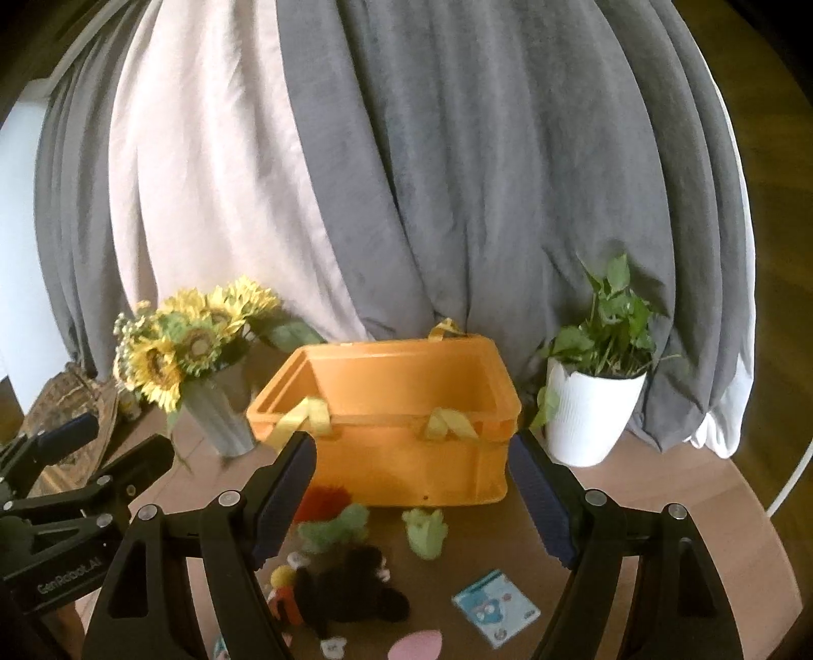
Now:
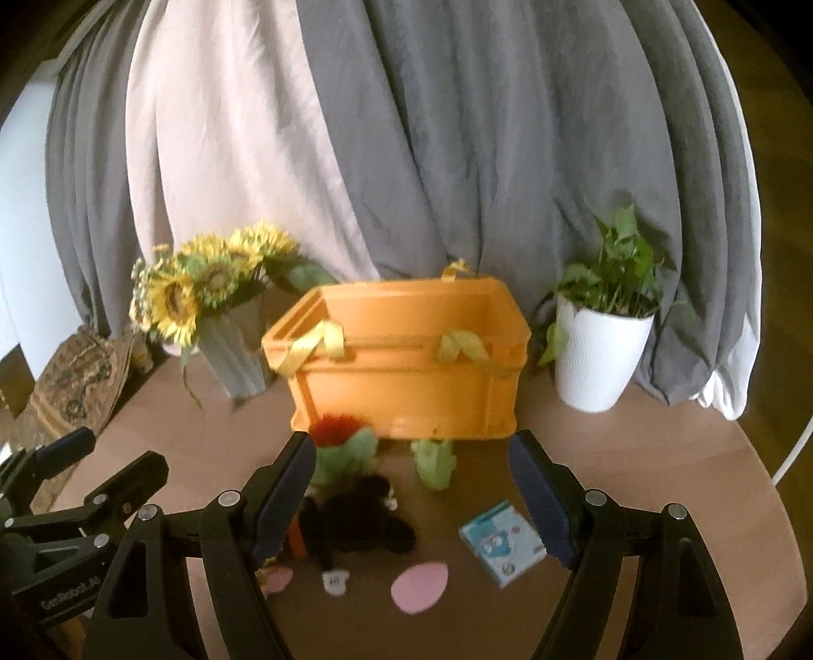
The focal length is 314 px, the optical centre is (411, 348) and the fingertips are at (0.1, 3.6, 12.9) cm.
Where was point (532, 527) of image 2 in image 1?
[523, 593]
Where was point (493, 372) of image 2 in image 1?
[483, 446]
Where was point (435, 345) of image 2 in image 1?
[423, 425]
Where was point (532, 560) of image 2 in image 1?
[523, 624]
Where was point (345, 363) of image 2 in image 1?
[332, 439]
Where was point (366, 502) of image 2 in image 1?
[359, 573]
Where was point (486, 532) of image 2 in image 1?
[478, 601]
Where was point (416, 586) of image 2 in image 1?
[412, 652]
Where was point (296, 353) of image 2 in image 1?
[281, 428]
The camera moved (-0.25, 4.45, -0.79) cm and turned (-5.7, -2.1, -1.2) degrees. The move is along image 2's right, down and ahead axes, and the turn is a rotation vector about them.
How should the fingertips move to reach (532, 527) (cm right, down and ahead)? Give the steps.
Match in image 1: (523, 593)
Lens distortion: too large to triangulate
Depth by eye ≈ 23.1 cm
Right of the camera ≈ 10.8 cm
Down from the camera ≈ 15.9 cm
From the fingertips = (right, down, depth) - fingertips = (10.8, 15.9, 23.1) - (0.1, 3.6, 12.9) = (10.7, 12.3, 10.2) cm
If I closed now, would that point be between the fingertips? no
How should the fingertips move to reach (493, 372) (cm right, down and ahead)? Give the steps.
Match in image 1: (483, 446)
Lens distortion: too large to triangulate
Depth by eye ≈ 30.3 cm
Right of the camera ≈ 8.2 cm
Down from the camera ≈ 2.3 cm
From the fingertips = (right, down, depth) - fingertips = (8.2, 2.3, 30.3) - (0.1, 3.6, 12.9) = (8.1, -1.3, 17.4) cm
If I closed now, would that point be between the fingertips? no
